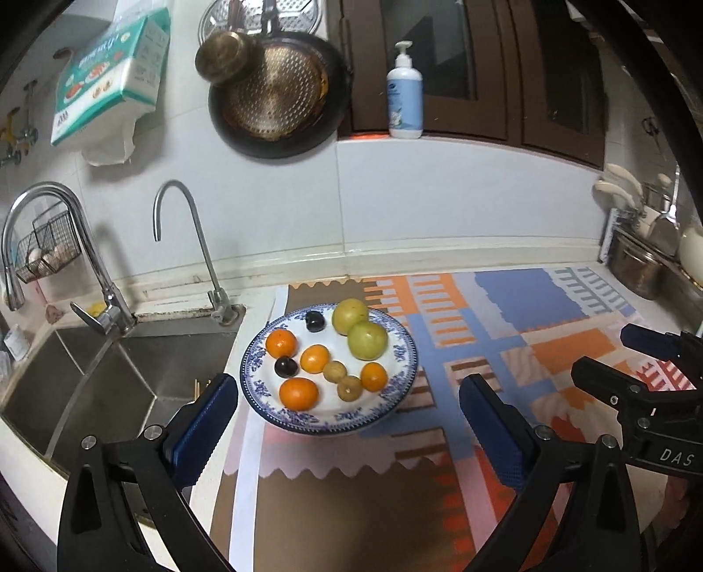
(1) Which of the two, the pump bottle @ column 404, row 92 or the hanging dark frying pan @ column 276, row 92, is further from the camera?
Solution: the pump bottle
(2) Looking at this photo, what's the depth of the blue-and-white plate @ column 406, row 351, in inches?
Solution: 12.7 inches
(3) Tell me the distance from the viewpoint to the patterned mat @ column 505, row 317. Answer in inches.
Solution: 14.7 inches
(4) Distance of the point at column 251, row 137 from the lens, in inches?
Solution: 13.3 inches
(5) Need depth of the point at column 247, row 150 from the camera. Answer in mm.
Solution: 365 millimetres
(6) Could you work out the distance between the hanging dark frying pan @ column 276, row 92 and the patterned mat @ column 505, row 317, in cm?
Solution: 48.6 centimetres
